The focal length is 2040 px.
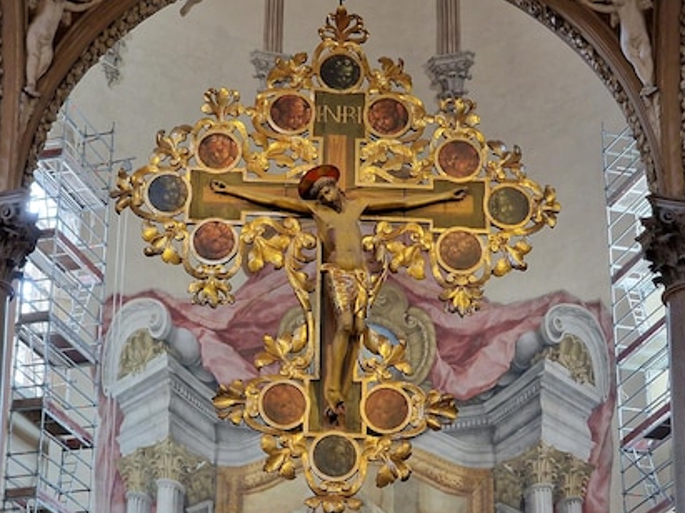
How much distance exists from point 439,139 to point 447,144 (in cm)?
8

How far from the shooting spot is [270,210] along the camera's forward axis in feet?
34.6

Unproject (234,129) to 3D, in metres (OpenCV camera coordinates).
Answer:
(-0.57, -0.67, 10.65)

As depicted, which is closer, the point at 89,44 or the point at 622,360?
the point at 89,44

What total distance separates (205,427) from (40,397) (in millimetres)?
1530

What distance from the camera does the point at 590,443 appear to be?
1551 cm

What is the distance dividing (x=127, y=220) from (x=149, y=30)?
1.63 m

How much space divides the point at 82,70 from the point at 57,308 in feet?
18.4

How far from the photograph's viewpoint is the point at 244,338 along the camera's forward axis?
1618cm

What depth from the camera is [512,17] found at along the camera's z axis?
55.2 ft

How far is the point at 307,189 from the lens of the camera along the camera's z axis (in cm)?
1038

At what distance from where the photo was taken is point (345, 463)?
10007 millimetres

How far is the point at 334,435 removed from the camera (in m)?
10.0

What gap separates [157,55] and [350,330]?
6.99 m

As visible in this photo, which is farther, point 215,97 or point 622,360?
point 622,360

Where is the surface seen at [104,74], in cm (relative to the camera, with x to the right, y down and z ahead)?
(-191, -146, 1633)

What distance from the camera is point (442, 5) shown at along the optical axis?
17043 millimetres

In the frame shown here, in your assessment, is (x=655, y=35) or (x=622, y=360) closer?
(x=655, y=35)

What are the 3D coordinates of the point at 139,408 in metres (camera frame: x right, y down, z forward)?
(-1.57, 1.18, 15.76)

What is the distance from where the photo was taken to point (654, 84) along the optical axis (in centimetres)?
1034

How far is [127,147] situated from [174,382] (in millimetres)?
1992
